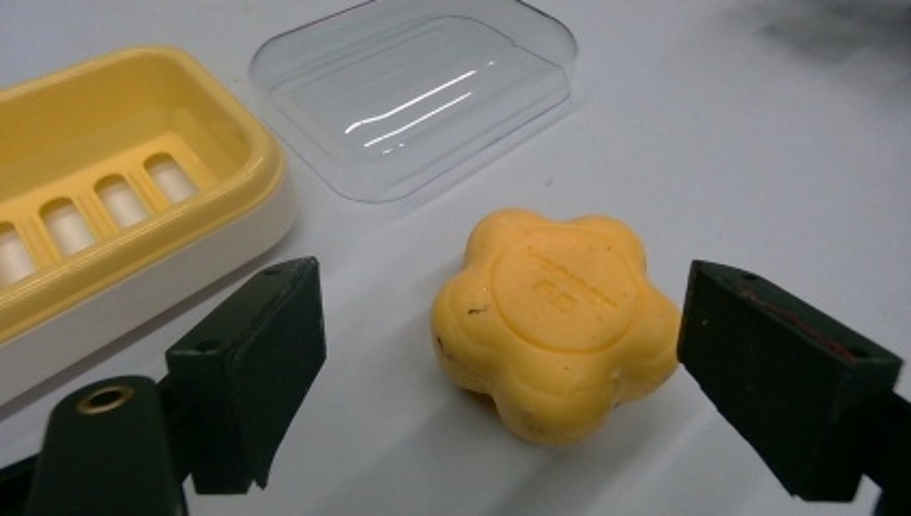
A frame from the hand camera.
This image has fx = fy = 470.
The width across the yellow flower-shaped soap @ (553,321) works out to 0.059 m.
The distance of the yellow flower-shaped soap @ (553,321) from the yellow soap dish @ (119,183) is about 0.162 m.
